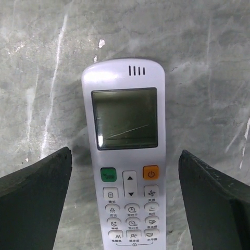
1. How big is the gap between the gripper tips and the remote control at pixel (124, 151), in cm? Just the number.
1.4
